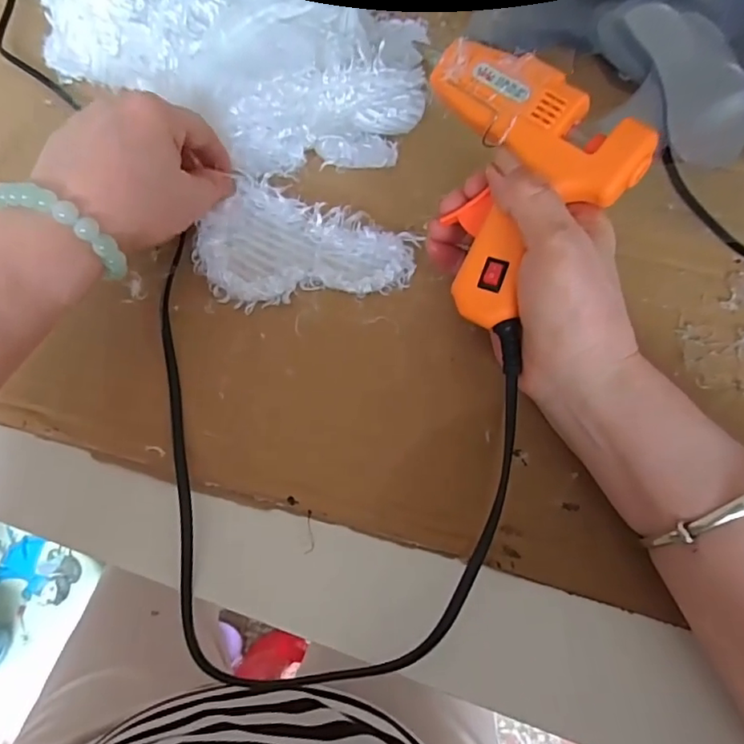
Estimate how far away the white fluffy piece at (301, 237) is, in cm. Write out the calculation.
Edges: (202, 219), (404, 288)
Actual span ≈ 12.4 cm
Span in the image = √((404 - 202)² + (288 - 219)²) = 213 px
Focal length ≈ 540 px
Depth = focal length × actual span / span in the image = 540 × 12.4 / 213 = 31.4 cm
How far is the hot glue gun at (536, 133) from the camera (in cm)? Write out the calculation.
Edges: (490, 46), (490, 330)
Actual span ≈ 13.8 cm
Span in the image = 330 - 46 = 284 px
Depth = focal length × actual span / span in the image = 540 × 13.8 / 284 = 26.2 cm
